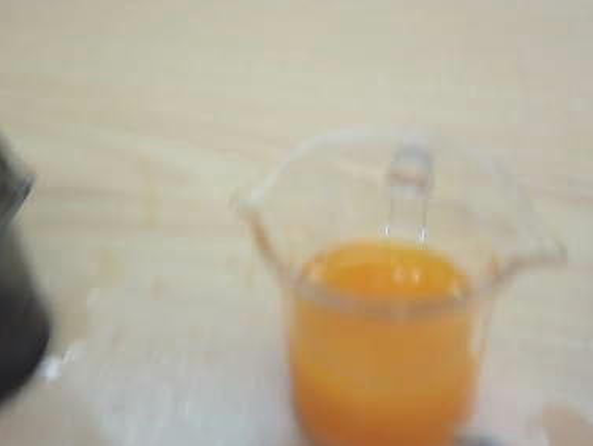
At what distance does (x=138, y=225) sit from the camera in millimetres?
249

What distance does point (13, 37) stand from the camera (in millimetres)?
354

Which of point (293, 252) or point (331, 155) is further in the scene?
point (331, 155)

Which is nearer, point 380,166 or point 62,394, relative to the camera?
point 62,394

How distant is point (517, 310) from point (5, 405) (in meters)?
0.147

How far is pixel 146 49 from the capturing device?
339 mm

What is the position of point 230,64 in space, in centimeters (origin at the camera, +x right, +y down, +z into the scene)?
(-3.1, -7.3, 32.5)

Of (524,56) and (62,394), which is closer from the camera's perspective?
(62,394)

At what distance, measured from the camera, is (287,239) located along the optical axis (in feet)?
0.789

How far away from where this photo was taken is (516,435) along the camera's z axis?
0.612ft

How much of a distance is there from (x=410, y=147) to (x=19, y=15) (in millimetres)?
229

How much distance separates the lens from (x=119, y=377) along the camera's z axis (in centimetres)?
20.4

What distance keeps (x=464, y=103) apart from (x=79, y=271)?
165 mm

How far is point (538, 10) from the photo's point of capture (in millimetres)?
350

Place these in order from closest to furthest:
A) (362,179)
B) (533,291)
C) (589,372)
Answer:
(589,372)
(533,291)
(362,179)

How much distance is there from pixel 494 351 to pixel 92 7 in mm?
280

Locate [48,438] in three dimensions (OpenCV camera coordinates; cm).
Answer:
(-6.5, 5.6, 19.0)

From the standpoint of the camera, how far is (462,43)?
1.082ft

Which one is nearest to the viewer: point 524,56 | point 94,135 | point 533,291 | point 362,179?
point 533,291

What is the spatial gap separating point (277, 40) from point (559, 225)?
0.536 ft

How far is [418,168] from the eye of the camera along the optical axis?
26.5 cm

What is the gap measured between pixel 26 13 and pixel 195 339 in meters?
0.246

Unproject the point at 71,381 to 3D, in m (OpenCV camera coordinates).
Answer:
(-0.063, 0.044, 0.203)
